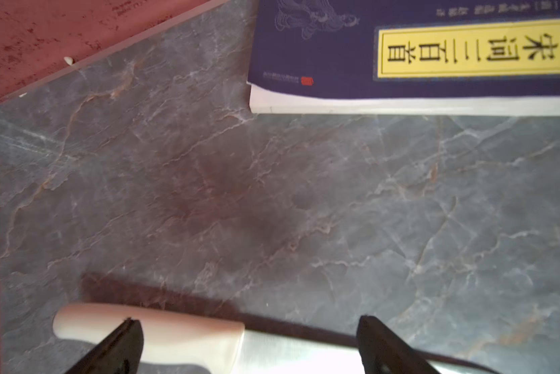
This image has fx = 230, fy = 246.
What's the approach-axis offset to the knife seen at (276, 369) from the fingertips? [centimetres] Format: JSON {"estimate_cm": 1.7}
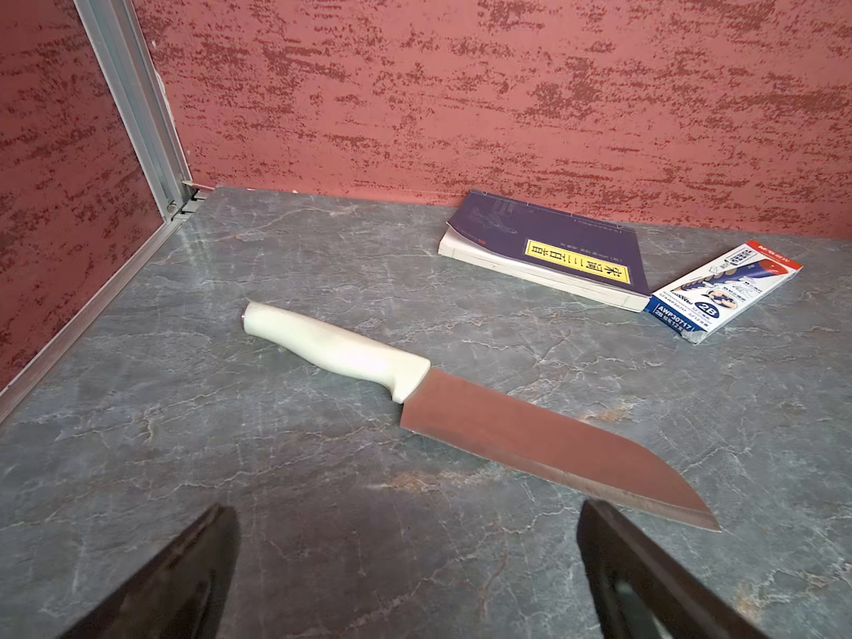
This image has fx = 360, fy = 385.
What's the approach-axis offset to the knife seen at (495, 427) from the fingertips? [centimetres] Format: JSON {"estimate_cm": 10.5}
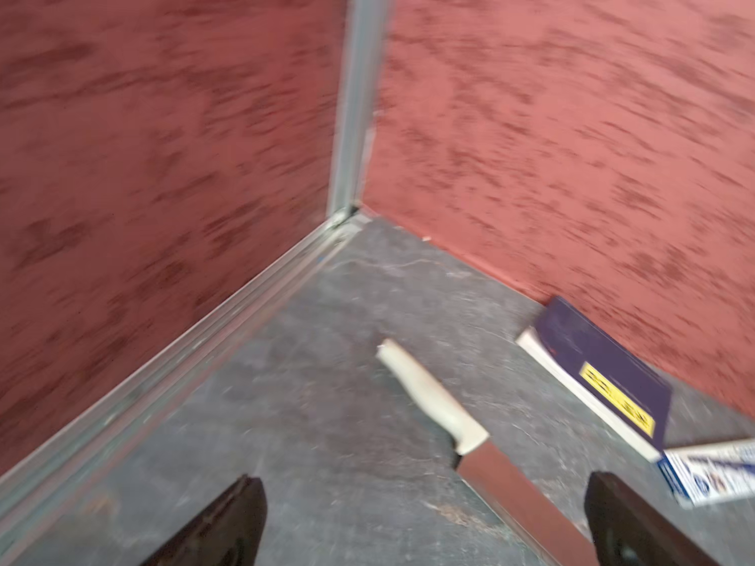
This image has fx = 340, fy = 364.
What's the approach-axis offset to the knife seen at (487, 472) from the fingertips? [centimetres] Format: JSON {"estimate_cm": 14.1}
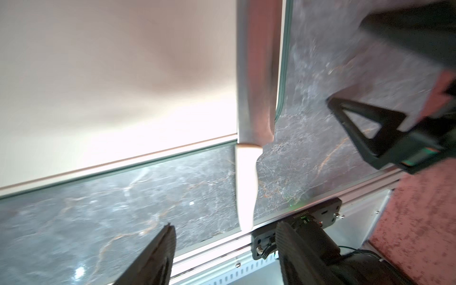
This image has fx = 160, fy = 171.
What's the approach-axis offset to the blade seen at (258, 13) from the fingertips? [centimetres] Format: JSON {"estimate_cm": 10.6}
